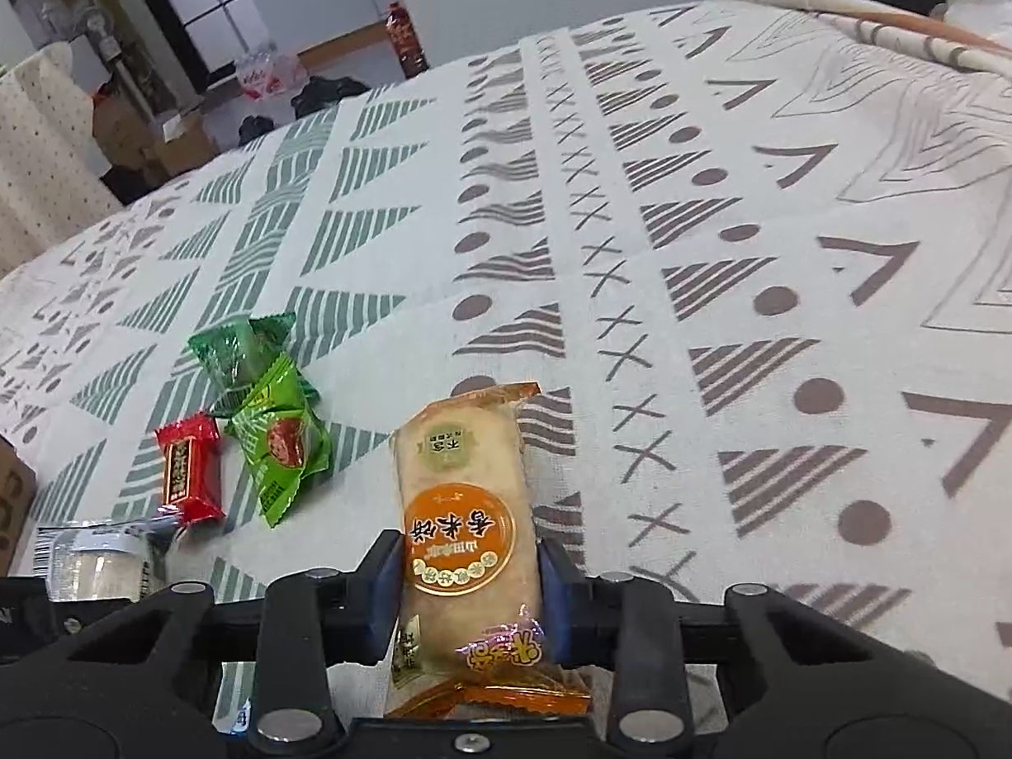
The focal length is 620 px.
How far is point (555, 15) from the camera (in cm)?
124.0
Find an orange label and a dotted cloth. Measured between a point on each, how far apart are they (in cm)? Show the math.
Orange label: pixel (456, 528), depth: about 12.8 cm
Dotted cloth: pixel (2, 185), depth: about 70.8 cm
Offset across the image: about 80.6 cm
Depth offset = 70.8 - 12.8 = 58.0 cm
Total distance = sqrt(offset across the image^2 + depth offset^2) = sqrt(80.6^2 + 58.0^2) = 99.3 cm
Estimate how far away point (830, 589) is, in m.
0.137
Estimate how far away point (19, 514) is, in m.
0.278
